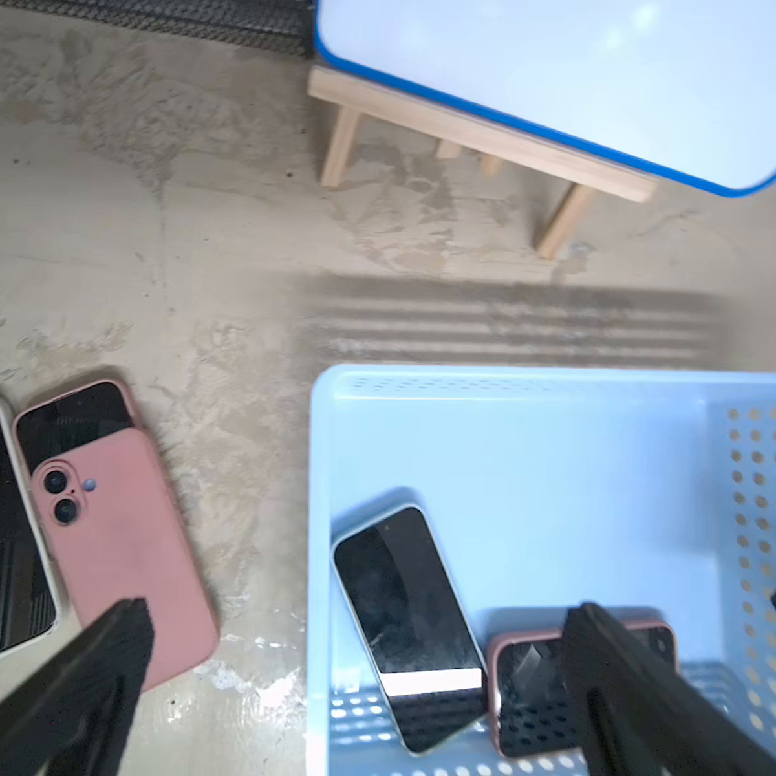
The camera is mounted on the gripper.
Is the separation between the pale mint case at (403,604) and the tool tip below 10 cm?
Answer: no
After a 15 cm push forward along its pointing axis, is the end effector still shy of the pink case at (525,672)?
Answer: no
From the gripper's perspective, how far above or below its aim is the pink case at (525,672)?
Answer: That's 22.1 cm down, gripper frame.
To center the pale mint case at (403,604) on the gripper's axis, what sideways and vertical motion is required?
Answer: Move the gripper 2.9 cm right and 17.5 cm down.
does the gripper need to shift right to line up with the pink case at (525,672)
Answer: yes
